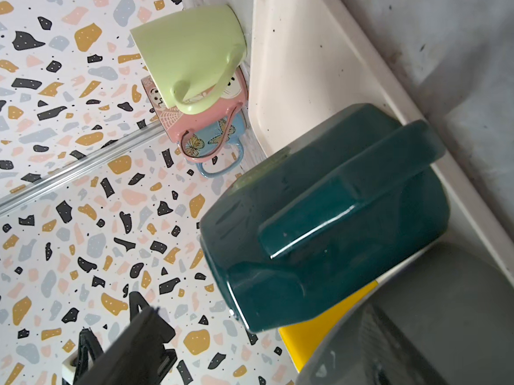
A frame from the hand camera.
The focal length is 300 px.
1. Which side of the teal handle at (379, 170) is the inner side, facing the green mug, in the image, left or right?
left
2. Going sideways from the left border of the picture to the teal handle, would the path cross the green mug's horizontal position?
yes
